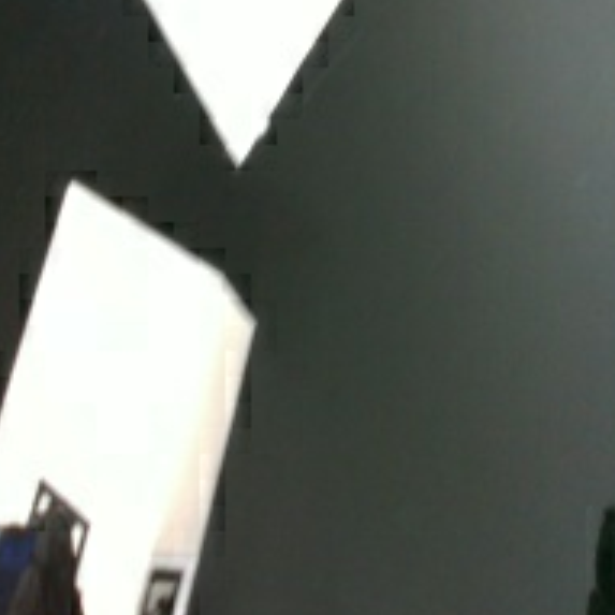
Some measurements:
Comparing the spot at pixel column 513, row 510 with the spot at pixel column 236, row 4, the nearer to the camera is the spot at pixel column 513, row 510.
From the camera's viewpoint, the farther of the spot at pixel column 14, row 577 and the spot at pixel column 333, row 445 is the spot at pixel column 333, row 445.
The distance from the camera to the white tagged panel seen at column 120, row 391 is 152 millimetres.
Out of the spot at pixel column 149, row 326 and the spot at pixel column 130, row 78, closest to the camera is the spot at pixel column 149, row 326.
